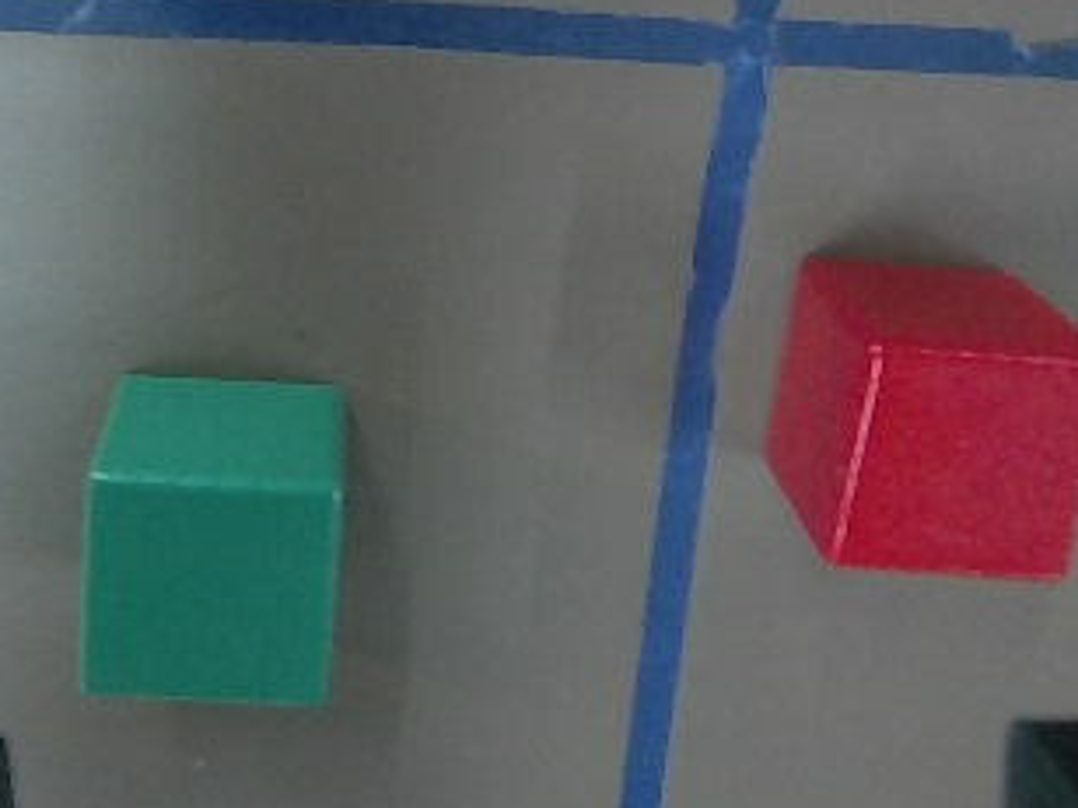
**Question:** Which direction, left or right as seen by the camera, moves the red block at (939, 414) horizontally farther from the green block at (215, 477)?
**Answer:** right

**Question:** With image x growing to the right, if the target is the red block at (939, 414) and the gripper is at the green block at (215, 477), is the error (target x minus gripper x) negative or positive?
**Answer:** positive

